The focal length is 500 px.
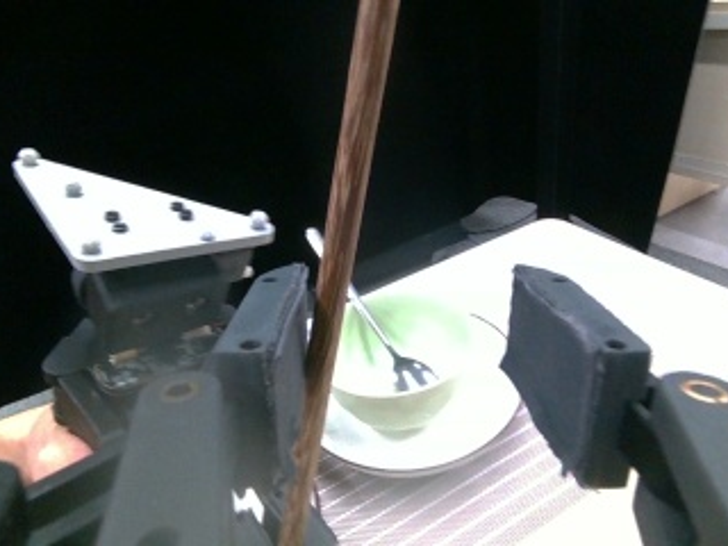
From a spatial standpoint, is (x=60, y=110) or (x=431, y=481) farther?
(x=60, y=110)

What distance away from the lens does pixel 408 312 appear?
420 millimetres

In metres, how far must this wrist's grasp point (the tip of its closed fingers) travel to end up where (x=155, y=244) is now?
0.08

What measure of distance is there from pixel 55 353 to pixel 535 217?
174.8 cm

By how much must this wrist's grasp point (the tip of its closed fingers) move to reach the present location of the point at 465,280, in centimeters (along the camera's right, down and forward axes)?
(10.3, 0.3, 43.6)

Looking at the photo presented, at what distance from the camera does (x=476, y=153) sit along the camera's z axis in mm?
1700

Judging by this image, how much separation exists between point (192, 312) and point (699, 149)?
1.77m

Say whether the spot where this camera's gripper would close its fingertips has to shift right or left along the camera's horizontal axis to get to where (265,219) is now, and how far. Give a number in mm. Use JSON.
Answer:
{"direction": "left", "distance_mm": 42}

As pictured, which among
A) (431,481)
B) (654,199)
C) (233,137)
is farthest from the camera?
(654,199)

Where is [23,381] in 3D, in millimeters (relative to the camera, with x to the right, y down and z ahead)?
(-832, 264, 1202)

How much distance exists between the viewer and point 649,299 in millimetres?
468

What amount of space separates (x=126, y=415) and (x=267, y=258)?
49.09 inches

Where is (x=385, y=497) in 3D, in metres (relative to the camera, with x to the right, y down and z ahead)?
(0.015, 0.155, 0.341)

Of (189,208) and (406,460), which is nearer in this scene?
(189,208)

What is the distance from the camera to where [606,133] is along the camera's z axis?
1.39 meters

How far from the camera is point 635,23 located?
1.20 metres

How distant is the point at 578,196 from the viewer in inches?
61.85

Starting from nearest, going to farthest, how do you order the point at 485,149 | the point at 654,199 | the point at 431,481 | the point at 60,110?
the point at 431,481, the point at 60,110, the point at 654,199, the point at 485,149

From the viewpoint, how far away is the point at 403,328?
423 millimetres

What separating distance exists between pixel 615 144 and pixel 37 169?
1498 mm

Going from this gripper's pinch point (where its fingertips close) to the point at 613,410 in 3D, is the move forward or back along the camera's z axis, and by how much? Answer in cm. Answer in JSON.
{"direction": "back", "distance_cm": 4.0}

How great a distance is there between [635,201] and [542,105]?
15.96 inches

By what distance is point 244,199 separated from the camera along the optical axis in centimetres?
129.1

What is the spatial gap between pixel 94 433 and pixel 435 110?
1.52 m

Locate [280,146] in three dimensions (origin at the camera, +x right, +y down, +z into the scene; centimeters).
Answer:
(-21.6, -32.8, 128.3)

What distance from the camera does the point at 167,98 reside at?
109.7 cm

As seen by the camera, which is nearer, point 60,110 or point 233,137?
point 60,110
